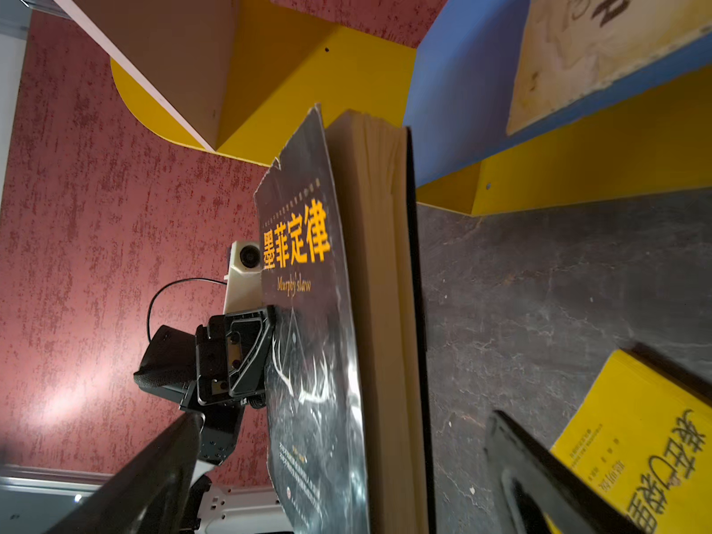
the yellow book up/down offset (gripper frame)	down by 0.10 metres
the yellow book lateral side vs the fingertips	right
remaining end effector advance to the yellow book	0.05 metres
